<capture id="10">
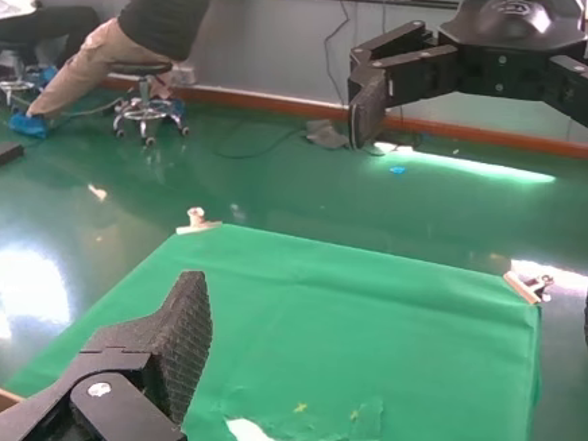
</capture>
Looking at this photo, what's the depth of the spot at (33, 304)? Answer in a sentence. In camera coordinates, the spot at (33, 304) has a depth of 2.11 metres.
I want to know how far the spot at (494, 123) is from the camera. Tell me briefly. The depth of the spot at (494, 123) is 3.04 metres.
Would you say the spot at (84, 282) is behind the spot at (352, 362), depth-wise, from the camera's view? Yep
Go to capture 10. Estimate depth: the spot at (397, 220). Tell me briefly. The depth at the spot at (397, 220) is 2.47 metres.
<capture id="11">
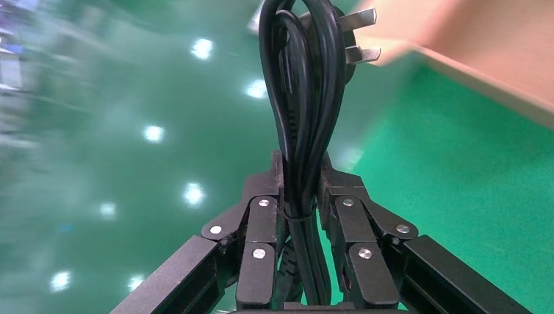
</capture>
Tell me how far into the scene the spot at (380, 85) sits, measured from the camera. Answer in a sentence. In camera coordinates, the spot at (380, 85) has a depth of 0.39 metres.
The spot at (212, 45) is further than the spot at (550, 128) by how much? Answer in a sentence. The spot at (212, 45) is farther from the camera than the spot at (550, 128) by 0.28 metres.
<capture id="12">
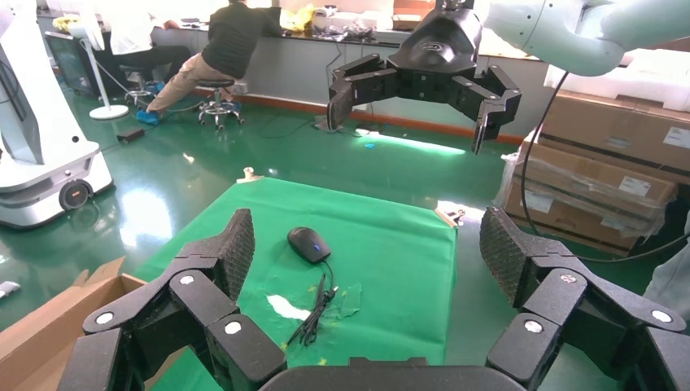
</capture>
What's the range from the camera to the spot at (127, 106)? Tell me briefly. The spot at (127, 106) is at a depth of 3.57 metres.
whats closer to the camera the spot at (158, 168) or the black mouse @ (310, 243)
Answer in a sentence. Depth-wise, of the spot at (158, 168) and the black mouse @ (310, 243), the nearer is the black mouse @ (310, 243).
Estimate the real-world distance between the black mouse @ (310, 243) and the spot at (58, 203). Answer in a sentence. Going straight from the black mouse @ (310, 243) to the spot at (58, 203) covers 2.12 metres.
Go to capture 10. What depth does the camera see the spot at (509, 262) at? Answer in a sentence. From the lens, the spot at (509, 262) is about 2.16 metres away.
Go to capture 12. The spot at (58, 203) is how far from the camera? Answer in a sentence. Measured from the camera, the spot at (58, 203) is 2.07 metres away.
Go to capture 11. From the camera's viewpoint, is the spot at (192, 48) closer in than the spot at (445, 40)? Nope
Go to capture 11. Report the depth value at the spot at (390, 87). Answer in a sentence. The spot at (390, 87) lies at roughly 0.38 metres from the camera.
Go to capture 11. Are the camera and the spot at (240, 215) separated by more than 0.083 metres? Yep
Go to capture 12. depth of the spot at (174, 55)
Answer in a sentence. The camera is separated from the spot at (174, 55) by 3.53 metres.
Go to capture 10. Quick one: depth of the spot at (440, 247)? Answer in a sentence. The distance from the camera to the spot at (440, 247) is 2.27 metres.
